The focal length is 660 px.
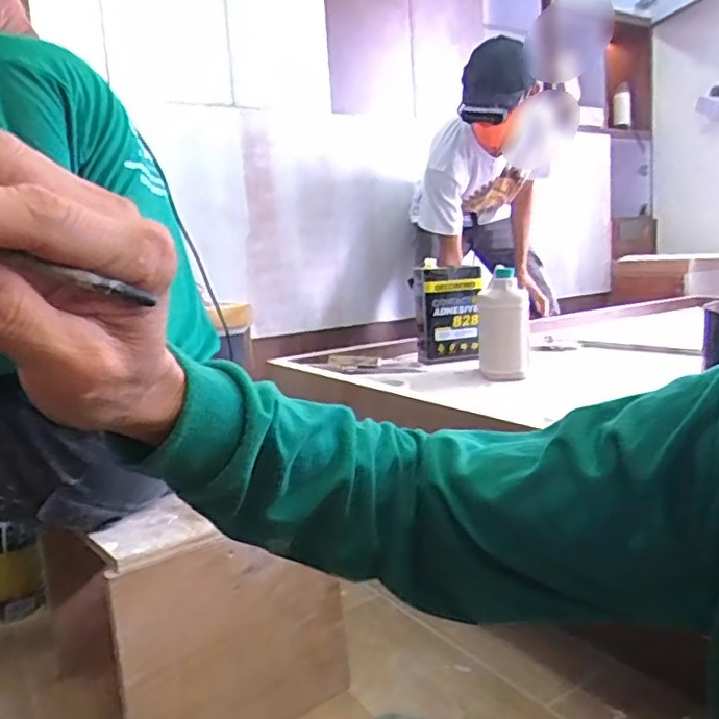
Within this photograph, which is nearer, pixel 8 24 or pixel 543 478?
pixel 543 478

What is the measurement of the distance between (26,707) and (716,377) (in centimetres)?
110.9

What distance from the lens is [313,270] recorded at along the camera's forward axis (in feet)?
7.055

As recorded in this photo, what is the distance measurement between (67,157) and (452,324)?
42.67 inches

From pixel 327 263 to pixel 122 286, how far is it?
77.80 inches

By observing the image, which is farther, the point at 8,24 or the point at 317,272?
the point at 317,272

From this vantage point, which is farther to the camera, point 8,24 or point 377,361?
point 377,361

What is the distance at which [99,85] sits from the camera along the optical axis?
85.3 centimetres

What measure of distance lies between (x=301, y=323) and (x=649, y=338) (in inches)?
51.63

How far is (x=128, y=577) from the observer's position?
78.5 centimetres

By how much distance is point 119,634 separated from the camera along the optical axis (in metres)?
0.792

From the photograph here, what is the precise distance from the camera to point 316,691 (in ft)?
3.236

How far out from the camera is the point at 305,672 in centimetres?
97.5

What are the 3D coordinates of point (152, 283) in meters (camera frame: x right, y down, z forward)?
(-0.072, -0.026, 0.231)

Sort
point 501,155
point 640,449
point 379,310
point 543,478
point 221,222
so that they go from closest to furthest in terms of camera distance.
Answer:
point 640,449
point 543,478
point 501,155
point 221,222
point 379,310

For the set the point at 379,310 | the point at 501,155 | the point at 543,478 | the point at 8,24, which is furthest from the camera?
the point at 379,310

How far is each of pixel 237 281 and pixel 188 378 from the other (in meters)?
1.823

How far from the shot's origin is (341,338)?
2255mm

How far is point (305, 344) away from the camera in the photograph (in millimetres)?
2182

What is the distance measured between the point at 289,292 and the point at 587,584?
184.5 centimetres

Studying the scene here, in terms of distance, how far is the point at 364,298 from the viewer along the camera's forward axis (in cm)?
226.8

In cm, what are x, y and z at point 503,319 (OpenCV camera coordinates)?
(31.6, -8.8, 145.4)

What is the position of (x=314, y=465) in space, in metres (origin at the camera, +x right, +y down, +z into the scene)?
(-0.024, 0.057, 0.358)
